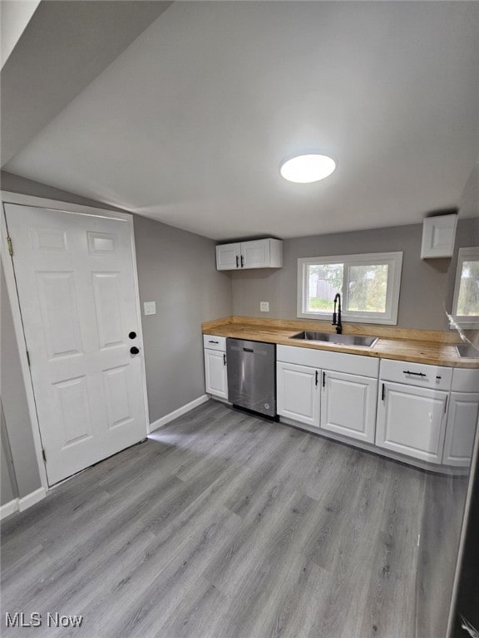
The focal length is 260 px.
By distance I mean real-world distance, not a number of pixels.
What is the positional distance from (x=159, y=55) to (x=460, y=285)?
1.19 m

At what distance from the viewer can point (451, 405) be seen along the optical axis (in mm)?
894

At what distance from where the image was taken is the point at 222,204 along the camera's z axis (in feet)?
6.97

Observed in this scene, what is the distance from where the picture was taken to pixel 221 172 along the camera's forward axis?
1628mm

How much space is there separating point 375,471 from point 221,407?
1.68m

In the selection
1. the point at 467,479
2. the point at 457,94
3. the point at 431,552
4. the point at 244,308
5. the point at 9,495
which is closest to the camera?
the point at 467,479

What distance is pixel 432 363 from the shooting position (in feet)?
6.02

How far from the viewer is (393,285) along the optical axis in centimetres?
246

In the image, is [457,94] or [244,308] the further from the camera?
[244,308]

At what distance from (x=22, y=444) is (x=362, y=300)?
3.07 meters

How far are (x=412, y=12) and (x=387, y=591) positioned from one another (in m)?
2.27

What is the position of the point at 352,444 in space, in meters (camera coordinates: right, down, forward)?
(1.02, 1.14, 2.36)

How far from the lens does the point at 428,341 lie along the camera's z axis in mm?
2344

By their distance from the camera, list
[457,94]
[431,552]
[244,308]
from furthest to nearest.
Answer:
[244,308] → [457,94] → [431,552]

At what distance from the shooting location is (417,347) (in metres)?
2.15

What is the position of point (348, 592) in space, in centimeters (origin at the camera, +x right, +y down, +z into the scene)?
(53, 133, 127)

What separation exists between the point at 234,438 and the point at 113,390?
1201 mm

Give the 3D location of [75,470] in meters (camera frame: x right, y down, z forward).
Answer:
(-1.32, 1.22, 2.10)

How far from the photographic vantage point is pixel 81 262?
2023mm

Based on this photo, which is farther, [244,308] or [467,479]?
[244,308]

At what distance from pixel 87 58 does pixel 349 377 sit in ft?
7.78

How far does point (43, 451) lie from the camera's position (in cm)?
191

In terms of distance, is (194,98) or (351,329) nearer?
(194,98)
